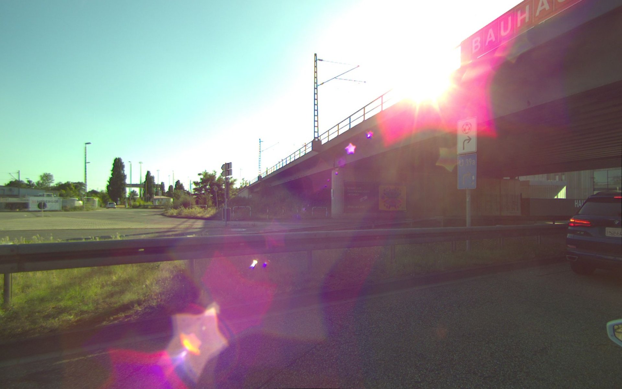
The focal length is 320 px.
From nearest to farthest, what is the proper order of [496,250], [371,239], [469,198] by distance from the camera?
[371,239]
[496,250]
[469,198]

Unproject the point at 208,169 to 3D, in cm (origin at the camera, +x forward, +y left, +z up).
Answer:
(5479, 1800, 451)

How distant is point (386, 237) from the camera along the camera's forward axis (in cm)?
617

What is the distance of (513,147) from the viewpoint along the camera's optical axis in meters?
21.8

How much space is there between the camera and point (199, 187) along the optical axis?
52571 mm

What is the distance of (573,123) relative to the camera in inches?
598

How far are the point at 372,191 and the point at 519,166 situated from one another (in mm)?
15934

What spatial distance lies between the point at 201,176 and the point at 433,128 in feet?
144

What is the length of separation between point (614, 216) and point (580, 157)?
28785 millimetres

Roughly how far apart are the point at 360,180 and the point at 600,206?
2550 cm

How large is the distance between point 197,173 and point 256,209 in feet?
87.2

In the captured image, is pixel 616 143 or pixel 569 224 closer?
pixel 569 224

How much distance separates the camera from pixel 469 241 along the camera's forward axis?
9999 mm

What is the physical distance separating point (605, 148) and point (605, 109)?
12920 mm

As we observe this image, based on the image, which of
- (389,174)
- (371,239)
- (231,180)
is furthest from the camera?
(231,180)

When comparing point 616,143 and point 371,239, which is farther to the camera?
point 616,143

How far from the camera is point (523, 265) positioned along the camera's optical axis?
7421mm

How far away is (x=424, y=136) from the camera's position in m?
18.3

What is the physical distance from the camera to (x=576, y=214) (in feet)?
20.7

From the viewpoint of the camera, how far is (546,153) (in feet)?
79.5

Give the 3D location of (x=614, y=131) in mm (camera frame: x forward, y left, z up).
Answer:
(16600, -15667, 3256)

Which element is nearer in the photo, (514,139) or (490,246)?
(490,246)

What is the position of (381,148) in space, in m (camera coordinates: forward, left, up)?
(23.40, -4.97, 3.40)
